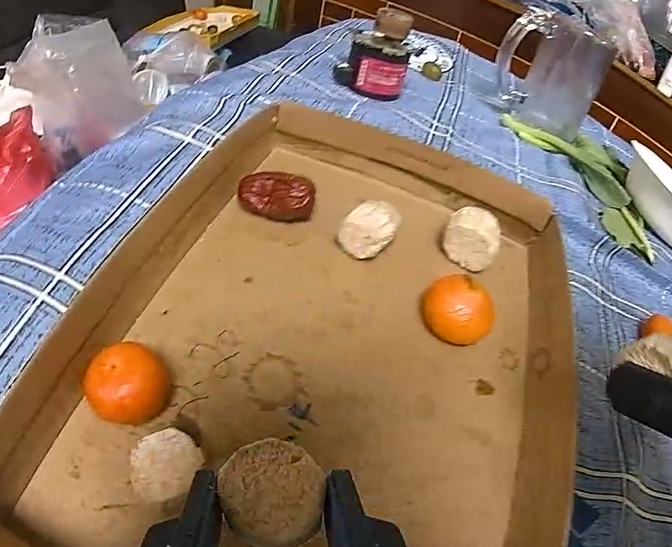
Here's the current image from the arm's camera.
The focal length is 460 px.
Operator: How far from the camera would you say the spot at column 630, row 306 is? (Unit: inches) Leave out the unit.
Robot: 12.0
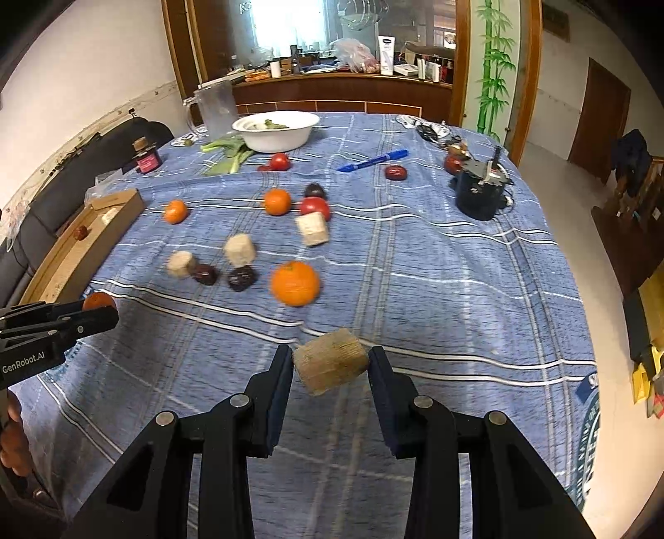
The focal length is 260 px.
Operator: How far from the camera would you say the spot at column 384, row 165 is? (Unit: inches) Leave out the unit.
Robot: 13.3
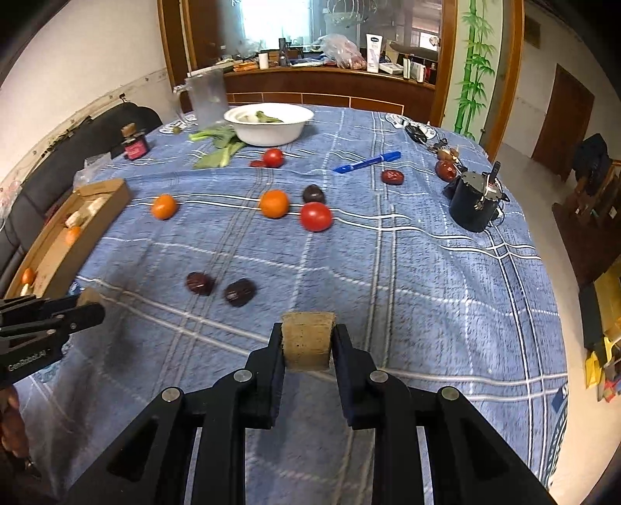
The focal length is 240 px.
Operator: How far from the camera would you say the spot at column 132, row 244 is? (Unit: inches) Leave out the unit.
Robot: 9.3
